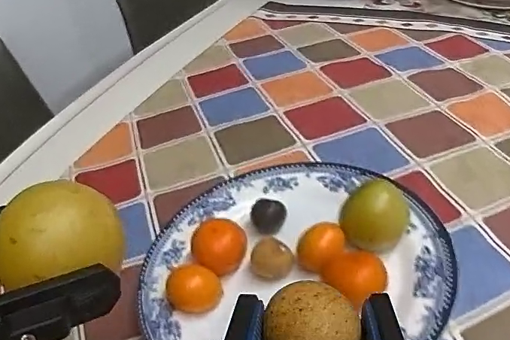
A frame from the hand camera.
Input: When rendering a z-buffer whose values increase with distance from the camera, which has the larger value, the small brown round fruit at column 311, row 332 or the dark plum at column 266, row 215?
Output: the dark plum
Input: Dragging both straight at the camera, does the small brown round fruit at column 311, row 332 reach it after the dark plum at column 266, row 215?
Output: no
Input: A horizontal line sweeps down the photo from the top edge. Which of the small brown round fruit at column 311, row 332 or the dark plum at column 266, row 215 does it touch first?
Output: the dark plum
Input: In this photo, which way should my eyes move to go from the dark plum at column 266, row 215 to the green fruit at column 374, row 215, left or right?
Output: right
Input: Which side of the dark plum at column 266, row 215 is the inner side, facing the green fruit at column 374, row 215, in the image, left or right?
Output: right
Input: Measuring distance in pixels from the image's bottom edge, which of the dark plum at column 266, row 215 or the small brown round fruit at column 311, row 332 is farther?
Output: the dark plum
